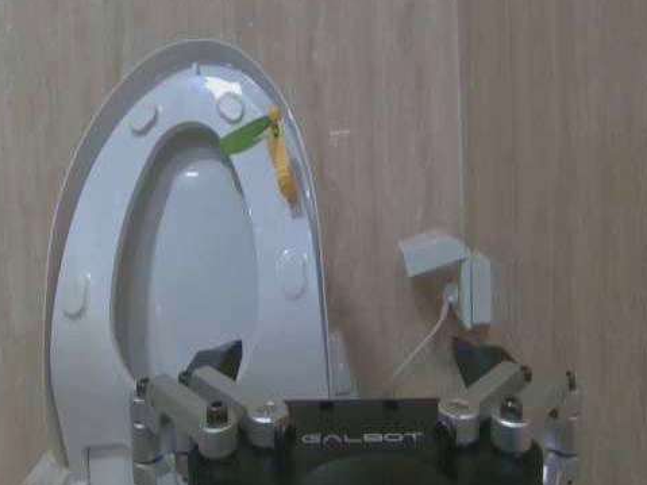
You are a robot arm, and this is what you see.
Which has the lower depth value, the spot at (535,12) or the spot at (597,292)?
The spot at (597,292)
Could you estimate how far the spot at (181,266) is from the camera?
Approx. 657 millimetres
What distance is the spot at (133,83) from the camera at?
Approx. 649 millimetres
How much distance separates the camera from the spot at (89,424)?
Approx. 607 millimetres
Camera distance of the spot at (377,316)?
Approx. 959 millimetres
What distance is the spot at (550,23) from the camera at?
Approx. 546 millimetres
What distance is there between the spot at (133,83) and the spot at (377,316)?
Approx. 590 millimetres
